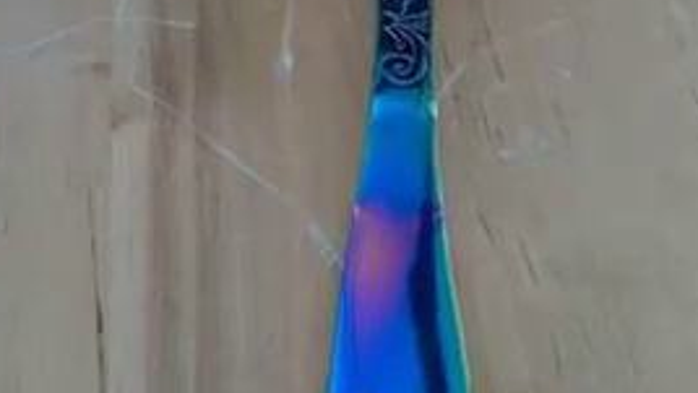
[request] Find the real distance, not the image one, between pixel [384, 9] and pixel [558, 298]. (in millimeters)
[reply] 57 millimetres.
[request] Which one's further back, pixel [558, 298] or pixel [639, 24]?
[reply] Pixel [639, 24].
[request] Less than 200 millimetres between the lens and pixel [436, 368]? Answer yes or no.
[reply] Yes.
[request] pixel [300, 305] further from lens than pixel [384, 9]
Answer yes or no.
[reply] No.
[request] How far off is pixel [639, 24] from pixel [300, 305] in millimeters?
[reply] 84 millimetres.
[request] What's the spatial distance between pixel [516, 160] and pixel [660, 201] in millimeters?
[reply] 22 millimetres.
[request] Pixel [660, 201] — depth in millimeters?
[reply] 134 millimetres.
